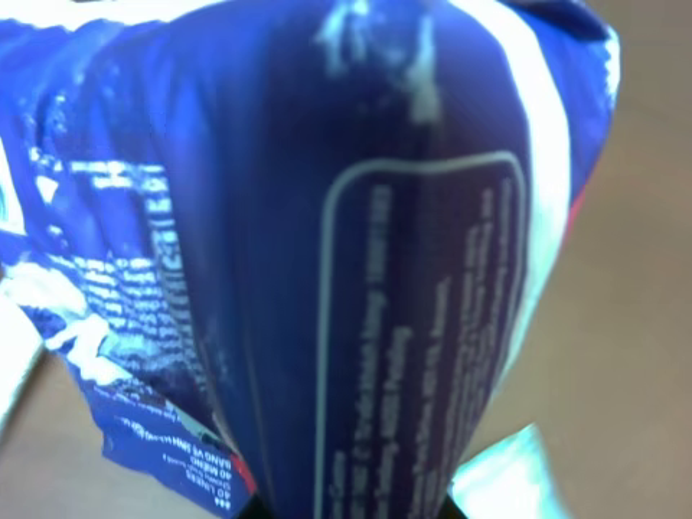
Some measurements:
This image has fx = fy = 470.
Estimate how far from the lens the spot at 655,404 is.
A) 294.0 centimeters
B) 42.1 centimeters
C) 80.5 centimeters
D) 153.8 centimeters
B

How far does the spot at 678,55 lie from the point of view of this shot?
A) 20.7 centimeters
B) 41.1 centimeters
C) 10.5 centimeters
B

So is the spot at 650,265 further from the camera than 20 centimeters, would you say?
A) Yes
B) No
A

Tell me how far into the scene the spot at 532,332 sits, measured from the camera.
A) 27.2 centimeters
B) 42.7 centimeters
B

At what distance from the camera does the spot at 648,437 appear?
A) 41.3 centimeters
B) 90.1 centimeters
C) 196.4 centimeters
A

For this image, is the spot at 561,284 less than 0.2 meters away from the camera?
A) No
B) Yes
A

